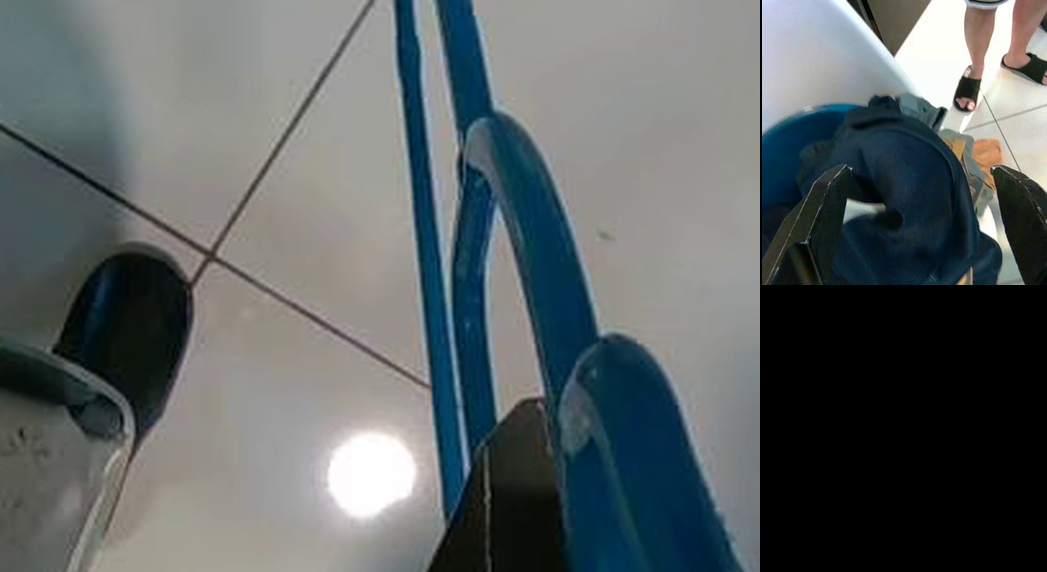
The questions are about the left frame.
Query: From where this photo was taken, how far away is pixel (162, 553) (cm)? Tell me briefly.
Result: The distance from the camera to pixel (162, 553) is 67.5 centimetres.
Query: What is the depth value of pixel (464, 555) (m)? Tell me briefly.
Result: The distance between the lens and pixel (464, 555) is 0.078 metres.
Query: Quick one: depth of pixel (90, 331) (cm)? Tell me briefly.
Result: The camera is separated from pixel (90, 331) by 60.4 centimetres.
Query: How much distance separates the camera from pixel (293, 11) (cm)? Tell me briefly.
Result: The depth of pixel (293, 11) is 63.2 centimetres.
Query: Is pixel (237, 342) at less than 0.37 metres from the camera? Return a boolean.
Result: false
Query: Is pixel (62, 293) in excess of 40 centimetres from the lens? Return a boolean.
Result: true
